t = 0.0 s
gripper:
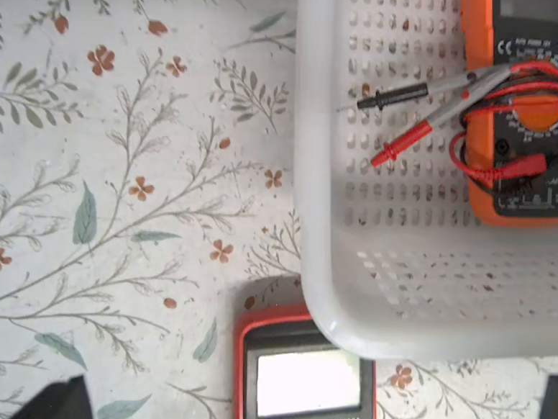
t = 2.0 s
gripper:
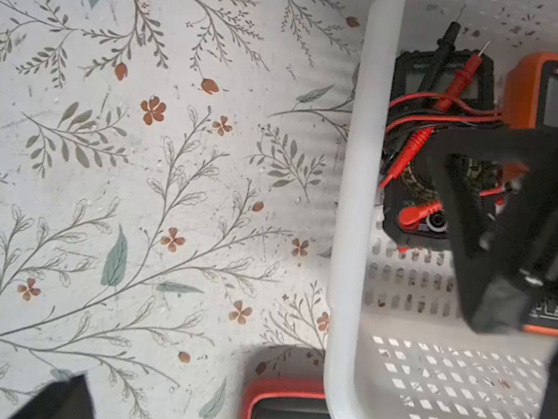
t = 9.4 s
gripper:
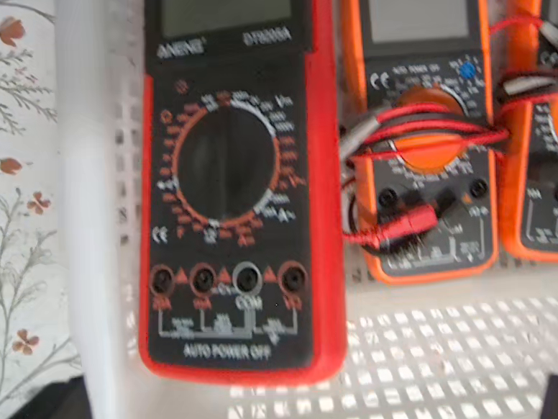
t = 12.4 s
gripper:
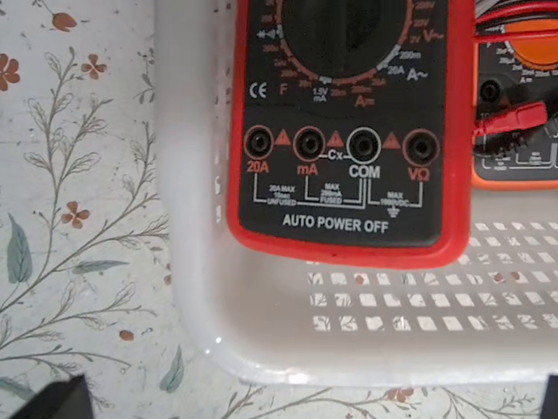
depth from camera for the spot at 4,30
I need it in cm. 25.1
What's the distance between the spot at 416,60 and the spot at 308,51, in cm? 3.7
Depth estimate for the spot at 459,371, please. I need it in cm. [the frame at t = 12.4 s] 18.3
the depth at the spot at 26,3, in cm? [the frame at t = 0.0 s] 29.3
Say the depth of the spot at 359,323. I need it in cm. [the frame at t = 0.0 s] 22.8
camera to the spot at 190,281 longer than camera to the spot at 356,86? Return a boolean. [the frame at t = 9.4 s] false
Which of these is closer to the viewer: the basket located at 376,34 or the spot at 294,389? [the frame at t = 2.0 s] basket located at 376,34
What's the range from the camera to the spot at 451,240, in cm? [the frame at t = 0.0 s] 33.4
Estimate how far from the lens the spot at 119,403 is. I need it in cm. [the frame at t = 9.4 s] 20.6
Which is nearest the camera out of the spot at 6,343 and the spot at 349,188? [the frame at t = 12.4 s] spot at 349,188
